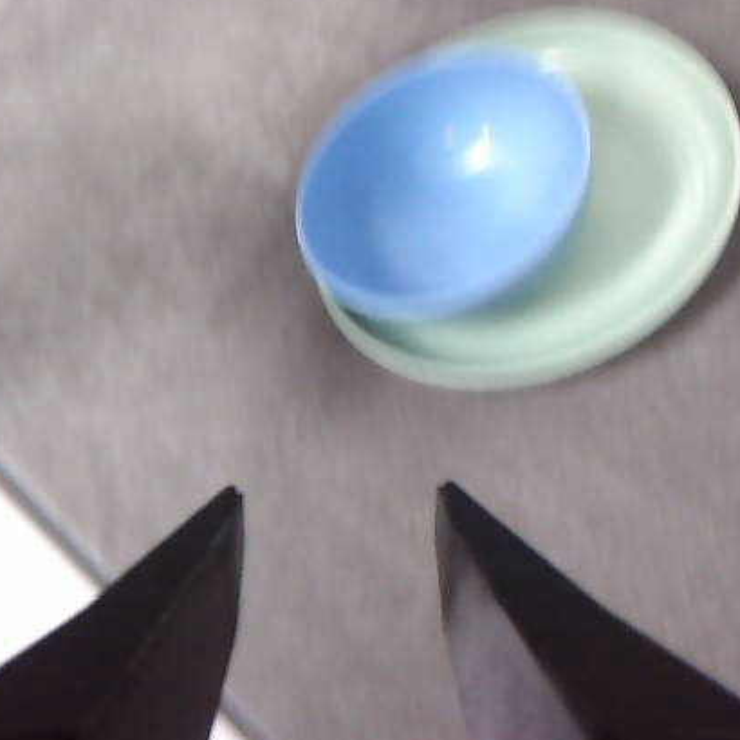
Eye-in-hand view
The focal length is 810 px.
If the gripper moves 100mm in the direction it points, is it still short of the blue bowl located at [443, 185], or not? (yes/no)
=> yes
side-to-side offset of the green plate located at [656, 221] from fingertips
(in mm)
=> right by 142mm
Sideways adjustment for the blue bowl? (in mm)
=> right by 55mm
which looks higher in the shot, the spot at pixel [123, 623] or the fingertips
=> the fingertips
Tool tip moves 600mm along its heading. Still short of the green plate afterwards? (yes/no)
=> no
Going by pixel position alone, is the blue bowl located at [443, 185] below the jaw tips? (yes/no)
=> no
